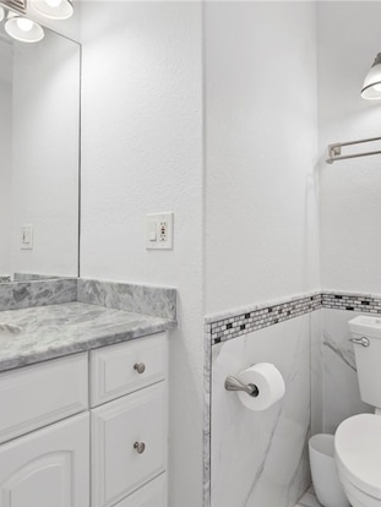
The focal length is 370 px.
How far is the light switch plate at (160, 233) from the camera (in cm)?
124.0
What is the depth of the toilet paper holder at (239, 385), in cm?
120.5
